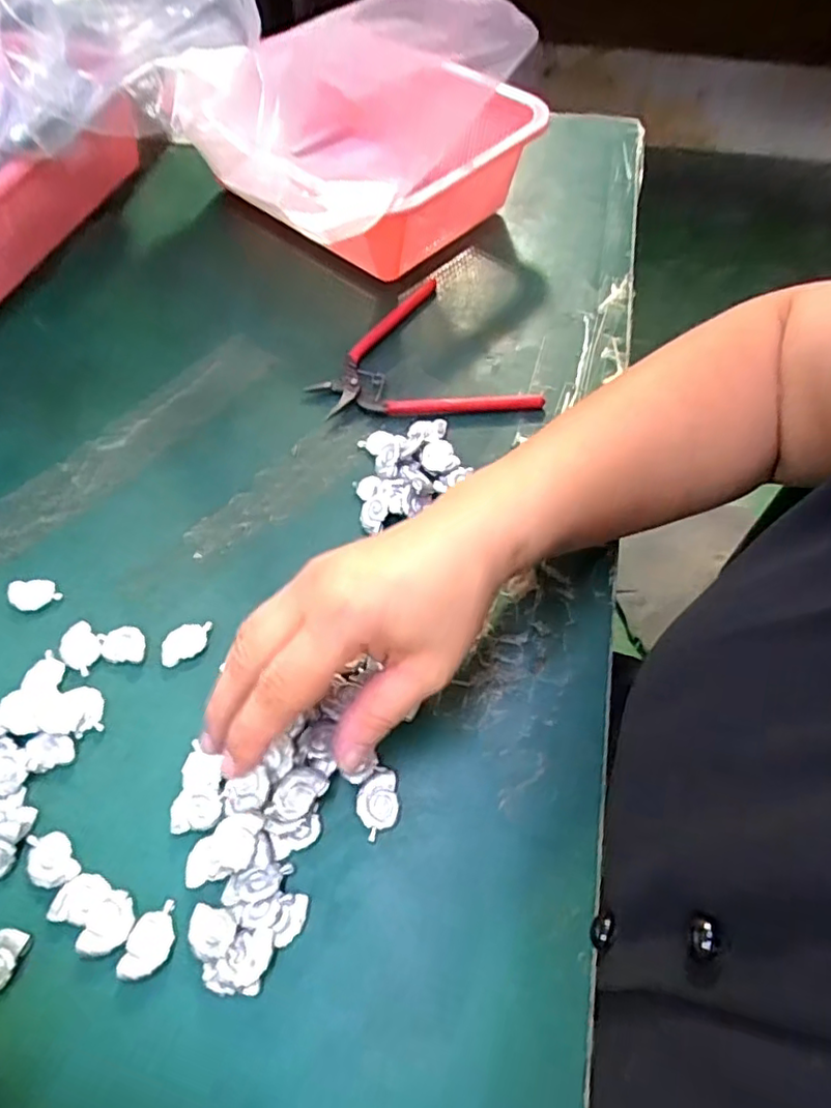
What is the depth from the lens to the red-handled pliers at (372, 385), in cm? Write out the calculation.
Opposite edges: (420, 283), (539, 412)
Real span across the view: about 11.6 cm
Span in the image = sqrt((539 - 420)^2 + (412 - 283)^2) = 176 px
Focal length: about 640 px
Depth = focal length * real span / span in the image = 640 * 11.6 / 176 = 42.2 cm
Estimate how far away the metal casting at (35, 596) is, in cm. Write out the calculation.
Opposite edges: (7, 599), (63, 595)
Real span across the view: about 3.0 cm
Span in the image = sqrt((63 - 7)^2 + (599 - 595)^2) = 56 px
Depth = focal length * real span / span in the image = 640 * 3.0 / 56 = 34.3 cm
